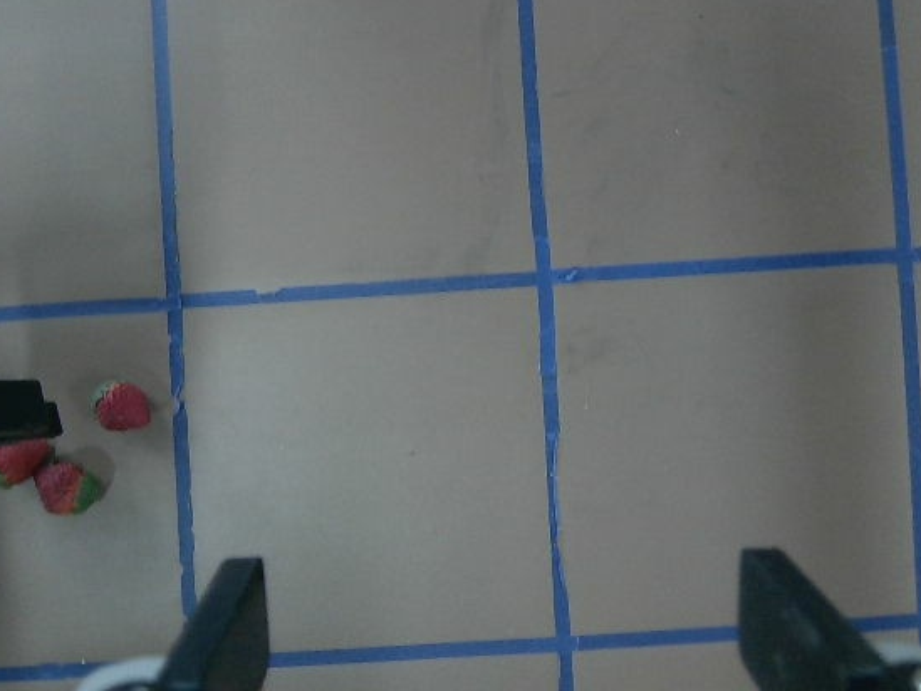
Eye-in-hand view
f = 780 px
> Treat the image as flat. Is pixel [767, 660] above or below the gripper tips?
Below
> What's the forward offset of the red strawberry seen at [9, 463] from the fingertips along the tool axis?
Approximately 31.2 centimeters
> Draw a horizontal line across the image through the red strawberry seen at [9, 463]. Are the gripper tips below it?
Yes
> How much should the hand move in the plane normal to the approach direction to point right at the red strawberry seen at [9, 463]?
Left by 28.2 centimeters, then down by 8.3 centimeters
